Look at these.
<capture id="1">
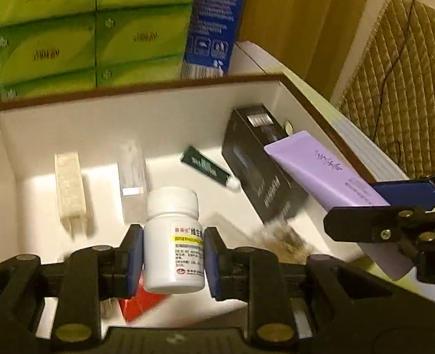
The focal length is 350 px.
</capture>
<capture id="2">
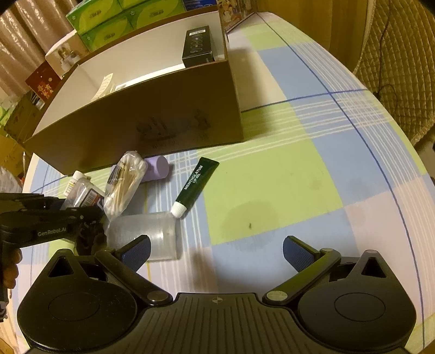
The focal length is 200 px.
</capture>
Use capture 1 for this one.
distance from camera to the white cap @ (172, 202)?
15.1 centimetres
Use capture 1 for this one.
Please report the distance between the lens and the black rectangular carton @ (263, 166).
37.8 centimetres
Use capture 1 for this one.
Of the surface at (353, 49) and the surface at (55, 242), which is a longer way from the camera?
the surface at (353, 49)
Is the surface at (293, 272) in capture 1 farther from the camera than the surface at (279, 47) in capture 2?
no
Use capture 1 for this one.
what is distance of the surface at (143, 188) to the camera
33.5 centimetres
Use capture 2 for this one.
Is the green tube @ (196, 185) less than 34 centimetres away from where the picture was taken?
yes
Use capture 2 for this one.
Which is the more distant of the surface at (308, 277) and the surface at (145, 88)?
the surface at (145, 88)
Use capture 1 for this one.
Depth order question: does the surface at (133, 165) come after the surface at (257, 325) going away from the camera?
yes
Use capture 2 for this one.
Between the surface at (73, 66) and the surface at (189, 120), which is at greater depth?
the surface at (73, 66)
